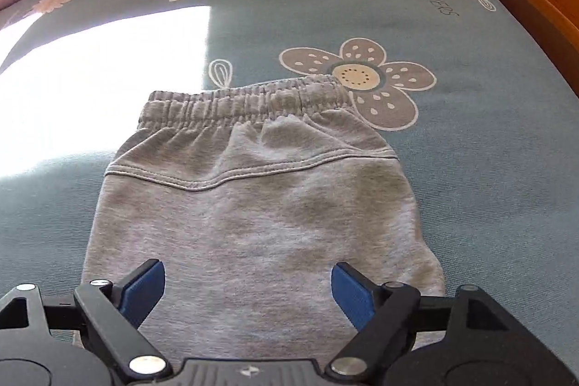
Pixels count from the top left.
longest extent of the elastic waistband	15.8 centimeters
